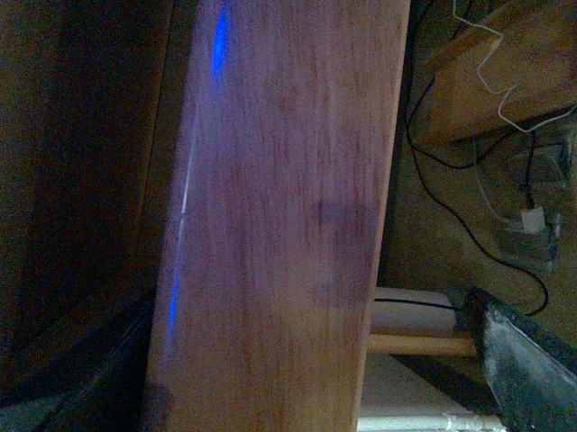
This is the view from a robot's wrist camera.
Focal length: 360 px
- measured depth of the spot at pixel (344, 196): 0.079 m.
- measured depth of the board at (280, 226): 0.077 m.
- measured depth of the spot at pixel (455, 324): 0.703 m.
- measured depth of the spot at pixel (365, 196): 0.080 m.
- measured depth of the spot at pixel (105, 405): 0.068 m.
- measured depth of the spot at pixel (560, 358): 0.072 m.
